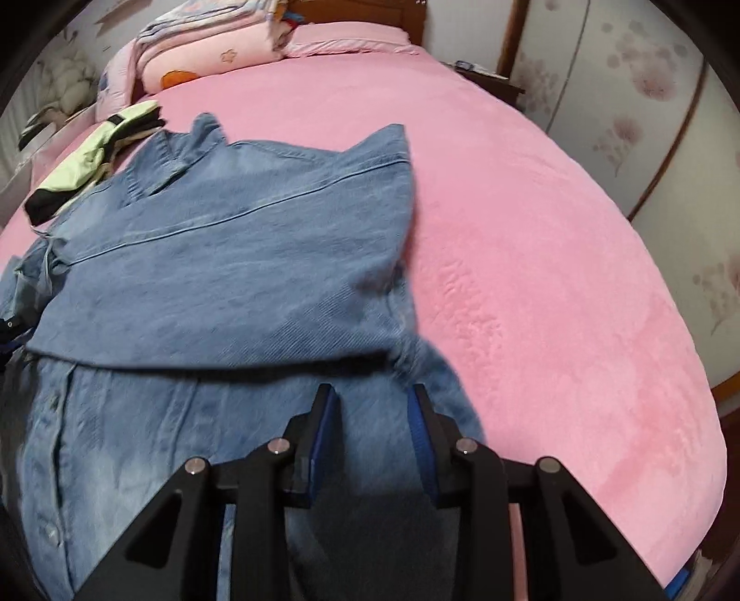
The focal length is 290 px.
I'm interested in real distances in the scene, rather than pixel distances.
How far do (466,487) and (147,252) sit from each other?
263mm

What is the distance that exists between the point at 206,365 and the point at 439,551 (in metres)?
0.134

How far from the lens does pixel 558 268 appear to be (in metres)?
0.187

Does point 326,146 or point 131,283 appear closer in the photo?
point 131,283

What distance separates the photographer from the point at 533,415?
126mm

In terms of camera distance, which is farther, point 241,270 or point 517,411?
point 241,270

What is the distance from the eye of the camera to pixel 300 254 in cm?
16.6

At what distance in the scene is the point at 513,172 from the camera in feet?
0.893

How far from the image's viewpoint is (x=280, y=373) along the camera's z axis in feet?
0.428

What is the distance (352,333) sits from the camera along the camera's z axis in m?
0.124

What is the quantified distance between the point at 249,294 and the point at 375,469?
0.369 ft

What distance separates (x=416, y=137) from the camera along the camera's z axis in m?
0.304

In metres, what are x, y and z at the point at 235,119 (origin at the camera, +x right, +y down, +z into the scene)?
(-0.224, -0.328, 0.340)

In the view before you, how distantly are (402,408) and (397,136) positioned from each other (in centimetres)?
21.1

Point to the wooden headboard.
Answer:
(370,11)

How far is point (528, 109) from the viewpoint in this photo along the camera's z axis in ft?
3.735

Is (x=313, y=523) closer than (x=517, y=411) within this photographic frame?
Yes

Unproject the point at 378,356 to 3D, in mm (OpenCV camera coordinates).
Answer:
(4, 17, 131)
